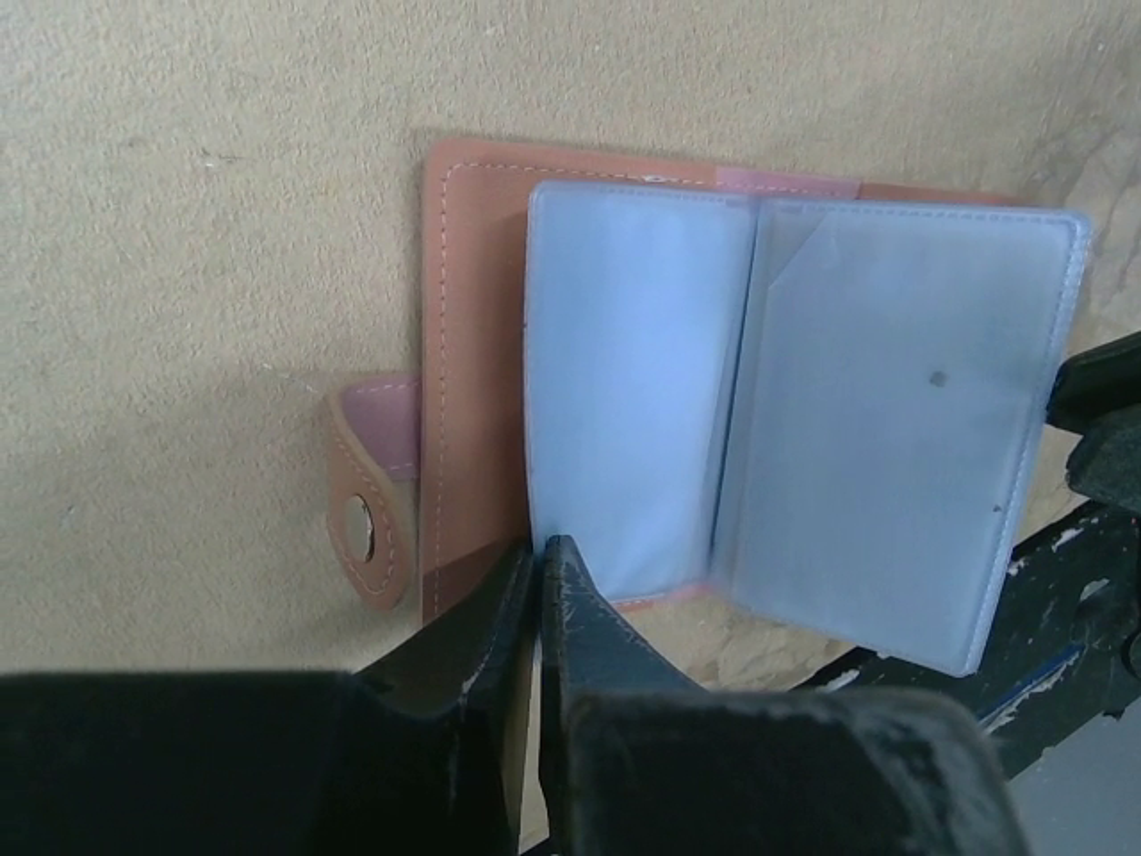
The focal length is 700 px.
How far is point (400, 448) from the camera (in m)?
0.133
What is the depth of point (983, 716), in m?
0.264
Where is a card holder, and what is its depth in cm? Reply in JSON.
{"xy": [787, 393], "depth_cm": 14.7}
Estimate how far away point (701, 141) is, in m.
0.141
